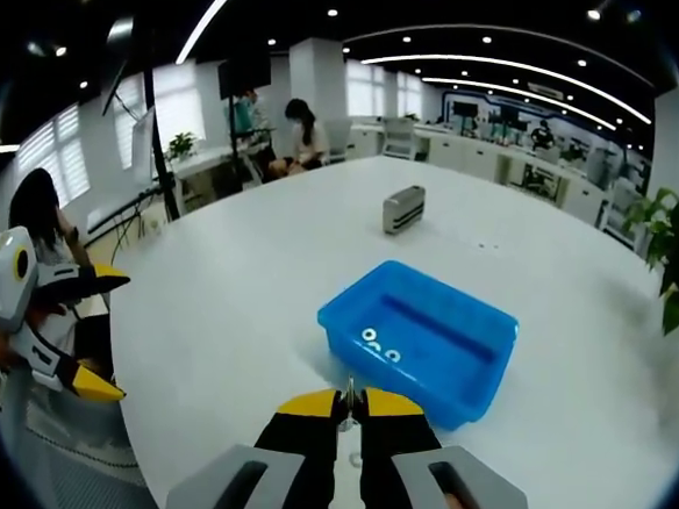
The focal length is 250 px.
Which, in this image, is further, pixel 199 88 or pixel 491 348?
pixel 199 88

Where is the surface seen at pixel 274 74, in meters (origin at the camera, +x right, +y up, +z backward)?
(-1.205, 3.329, -3.543)

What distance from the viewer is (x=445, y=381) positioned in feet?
0.648

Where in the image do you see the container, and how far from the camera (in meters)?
[438,395], 0.145 meters

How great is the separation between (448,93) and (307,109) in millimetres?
5251

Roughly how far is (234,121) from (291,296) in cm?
169.4

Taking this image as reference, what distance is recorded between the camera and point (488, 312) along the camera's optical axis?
20.7 centimetres

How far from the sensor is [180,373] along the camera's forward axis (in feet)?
0.687

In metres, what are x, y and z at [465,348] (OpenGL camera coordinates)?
(0.135, -0.099, -0.226)

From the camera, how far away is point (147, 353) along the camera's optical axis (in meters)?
0.226

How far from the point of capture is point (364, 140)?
2.942 m

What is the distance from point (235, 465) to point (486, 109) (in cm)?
660.2

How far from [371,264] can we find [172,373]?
30.9 centimetres

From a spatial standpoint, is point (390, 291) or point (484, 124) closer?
point (390, 291)

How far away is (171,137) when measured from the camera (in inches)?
114.60

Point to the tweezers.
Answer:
(348, 395)

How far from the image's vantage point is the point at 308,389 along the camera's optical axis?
203 mm

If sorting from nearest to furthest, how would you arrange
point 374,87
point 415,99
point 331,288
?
point 331,288
point 374,87
point 415,99

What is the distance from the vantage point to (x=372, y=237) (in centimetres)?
43.5
